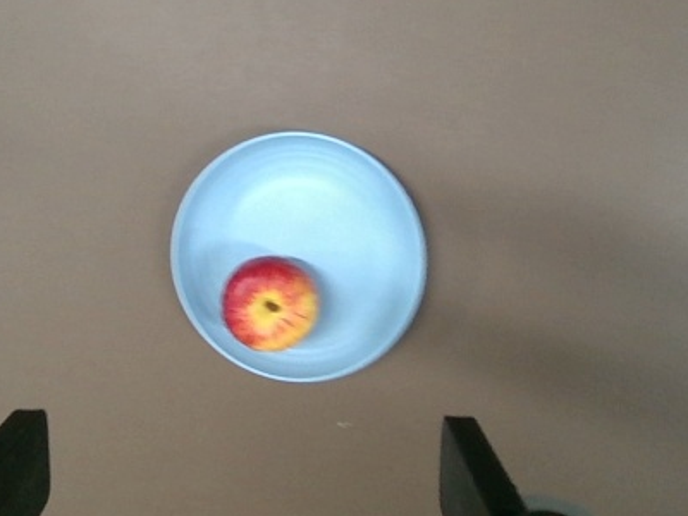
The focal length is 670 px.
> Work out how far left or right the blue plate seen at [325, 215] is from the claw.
40 mm right, approximately.
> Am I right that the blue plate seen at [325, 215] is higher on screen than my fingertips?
Yes.
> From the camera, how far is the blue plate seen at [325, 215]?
Close to 538 mm.
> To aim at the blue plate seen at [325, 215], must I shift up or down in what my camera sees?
Shift up, then it points at the blue plate seen at [325, 215].
